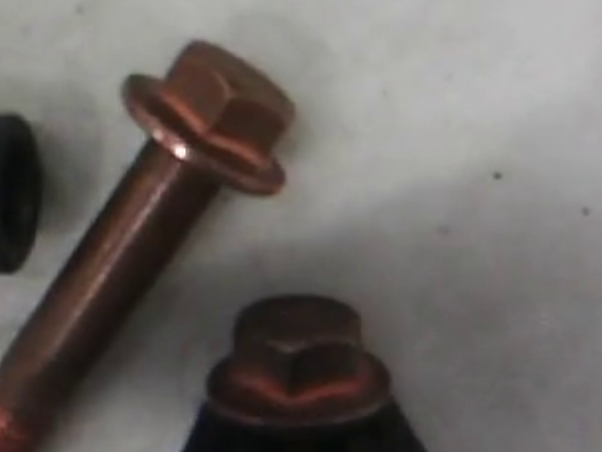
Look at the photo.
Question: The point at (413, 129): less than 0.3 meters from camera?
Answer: Yep

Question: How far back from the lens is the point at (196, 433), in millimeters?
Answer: Around 105 millimeters

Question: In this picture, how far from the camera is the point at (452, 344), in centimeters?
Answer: Around 11.4 centimeters

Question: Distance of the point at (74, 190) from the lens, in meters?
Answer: Around 0.109 meters

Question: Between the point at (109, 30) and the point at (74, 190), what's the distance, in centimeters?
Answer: Around 1.9 centimeters

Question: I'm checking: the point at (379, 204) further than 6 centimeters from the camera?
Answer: Yep

